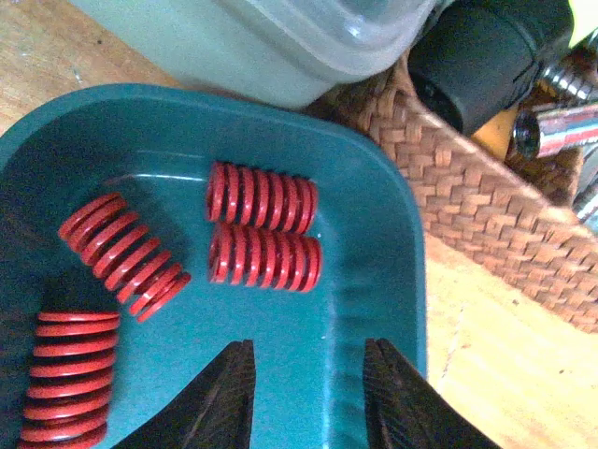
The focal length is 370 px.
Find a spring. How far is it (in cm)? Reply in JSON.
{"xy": [100, 231], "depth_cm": 15.1}
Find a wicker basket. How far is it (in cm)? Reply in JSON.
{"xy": [478, 206], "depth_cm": 18.8}
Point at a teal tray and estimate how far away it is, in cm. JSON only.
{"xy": [146, 142], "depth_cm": 15.9}
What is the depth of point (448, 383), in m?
0.240
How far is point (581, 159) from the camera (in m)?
0.185
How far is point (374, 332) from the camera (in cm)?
17.6
